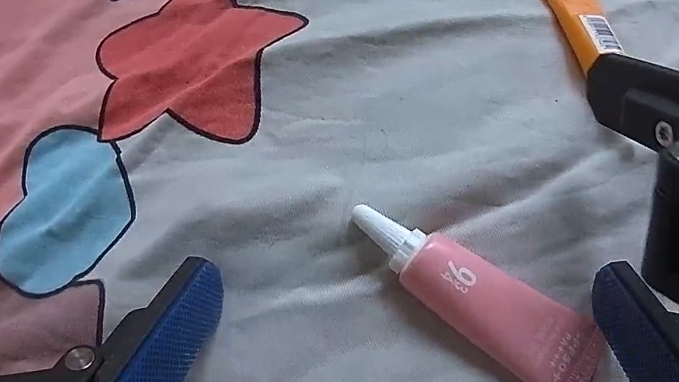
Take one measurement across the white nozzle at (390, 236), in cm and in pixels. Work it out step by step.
Real span ≈ 1.9 cm
Edges: (356, 205), (413, 256)
Span in the image = √((413 − 356)² + (256 − 205)²) = 76 px
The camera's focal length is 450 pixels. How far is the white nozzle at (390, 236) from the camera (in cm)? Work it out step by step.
Depth = focal length × real span / span in the image = 450 × 1.9 / 76 = 11.2 cm
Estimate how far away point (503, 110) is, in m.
0.132
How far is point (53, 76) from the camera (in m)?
0.132
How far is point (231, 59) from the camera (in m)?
0.137
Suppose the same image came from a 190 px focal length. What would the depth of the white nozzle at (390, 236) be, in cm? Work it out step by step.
Depth = focal length × real span / span in the image = 190 × 1.9 / 76 = 4.8 cm
